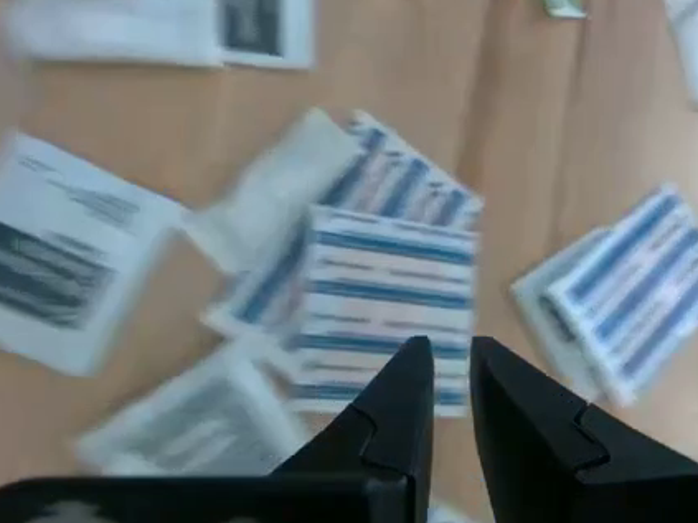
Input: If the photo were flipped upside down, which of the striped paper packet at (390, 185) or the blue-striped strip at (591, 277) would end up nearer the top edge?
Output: the blue-striped strip
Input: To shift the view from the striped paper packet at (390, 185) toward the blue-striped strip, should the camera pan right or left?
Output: right
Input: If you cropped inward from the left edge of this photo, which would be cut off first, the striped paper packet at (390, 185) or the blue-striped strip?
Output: the striped paper packet
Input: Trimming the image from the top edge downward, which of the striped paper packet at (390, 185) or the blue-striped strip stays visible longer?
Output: the blue-striped strip
